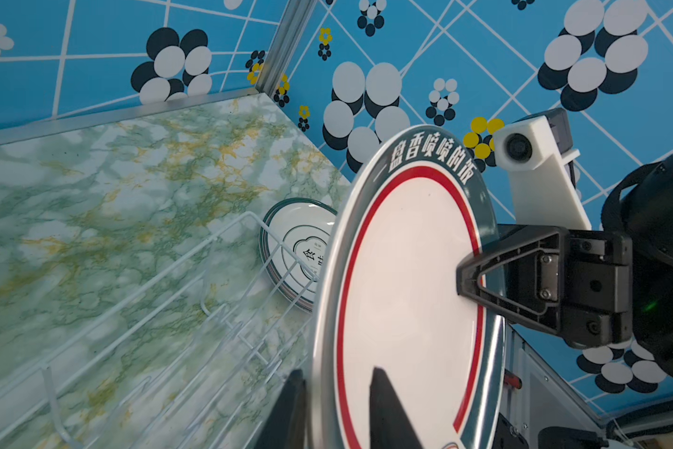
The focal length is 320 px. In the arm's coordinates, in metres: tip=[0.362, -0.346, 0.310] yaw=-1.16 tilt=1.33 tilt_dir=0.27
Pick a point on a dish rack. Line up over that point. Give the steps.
Dish rack: pixel (157, 446)
Spot straight below the gripper: (333, 386)
Offset right in the image: about -0.012 m
Offset up in the image: about 0.039 m, after correcting for the viewing angle (in raw pixels, the point is below the landing spot)
Image right, in the arm's axes = (cos(yaw), sin(yaw)) = (cos(-1.16), sin(-1.16)) = (0.399, -0.917)
Image up, in the arm's axes = (-sin(yaw), cos(yaw)) = (0.917, 0.399)
Move = offset right * image right + offset up * image up = -0.012 * (0.399, -0.917) + 0.039 * (0.917, 0.399) = (0.031, 0.027) m
New position = tip + move = (0.362, -0.346) + (0.031, 0.027) = (0.393, -0.319) m
Length of the move = sqrt(0.031^2 + 0.027^2) = 0.041 m
Lined up to begin with (within 0.02 m)? 0.041 >= 0.02, so no
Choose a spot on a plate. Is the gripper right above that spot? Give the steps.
Plate: pixel (298, 220)
Spot straight below the gripper: (333, 386)
Offset right in the image: about 0.090 m, after correcting for the viewing angle (in raw pixels, the point is left of the landing spot)
Offset up in the image: about 0.330 m
Image right, in the arm's axes = (cos(yaw), sin(yaw)) = (cos(-1.16), sin(-1.16)) = (0.399, -0.917)
Image up, in the arm's axes = (-sin(yaw), cos(yaw)) = (0.917, 0.399)
Move = offset right * image right + offset up * image up = 0.090 * (0.399, -0.917) + 0.330 * (0.917, 0.399) = (0.339, 0.049) m
New position = tip + move = (0.362, -0.346) + (0.339, 0.049) = (0.701, -0.297) m
Length of the move = sqrt(0.339^2 + 0.049^2) = 0.343 m
Lined up (within 0.02 m)? 0.343 >= 0.02, so no
